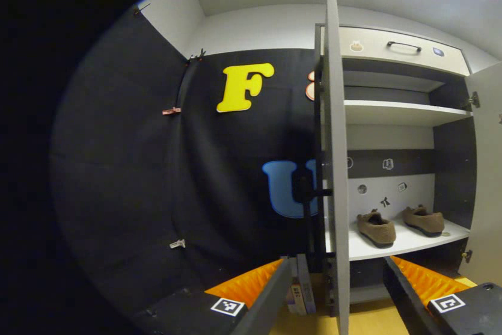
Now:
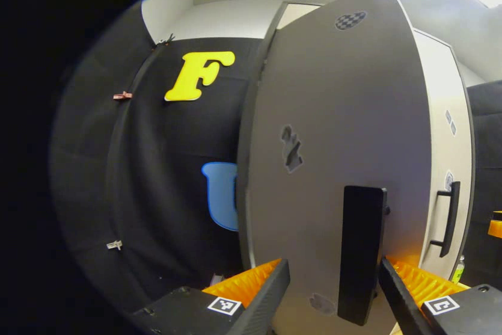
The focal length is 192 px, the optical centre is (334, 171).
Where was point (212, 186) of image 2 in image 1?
[273, 182]
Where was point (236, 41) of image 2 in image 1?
[270, 52]
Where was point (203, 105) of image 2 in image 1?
[253, 113]
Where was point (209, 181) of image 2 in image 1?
[270, 178]
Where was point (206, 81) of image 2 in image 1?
[253, 92]
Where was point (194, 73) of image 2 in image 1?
[239, 86]
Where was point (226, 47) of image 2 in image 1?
[262, 59]
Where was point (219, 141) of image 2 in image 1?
[275, 142]
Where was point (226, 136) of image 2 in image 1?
[280, 138]
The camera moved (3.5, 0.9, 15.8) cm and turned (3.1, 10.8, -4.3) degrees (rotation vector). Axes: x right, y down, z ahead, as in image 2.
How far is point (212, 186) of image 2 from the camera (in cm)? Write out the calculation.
Same point in image 1: (273, 182)
Lens distortion: too large to triangulate
Depth by eye ≈ 70.9 cm
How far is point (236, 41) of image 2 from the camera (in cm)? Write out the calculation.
Same point in image 1: (270, 52)
Lens distortion: too large to triangulate
Depth by eye ≈ 69.4 cm
